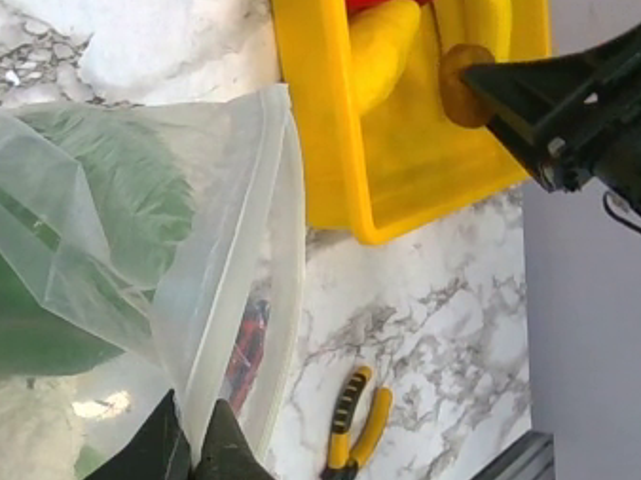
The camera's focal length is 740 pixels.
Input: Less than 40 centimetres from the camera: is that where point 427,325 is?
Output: Nope
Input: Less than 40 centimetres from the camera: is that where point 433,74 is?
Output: Nope
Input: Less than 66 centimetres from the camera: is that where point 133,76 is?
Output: Yep
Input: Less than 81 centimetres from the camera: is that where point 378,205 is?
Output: Yep
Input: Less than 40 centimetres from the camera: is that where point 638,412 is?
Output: Nope
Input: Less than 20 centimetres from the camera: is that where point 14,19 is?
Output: Nope
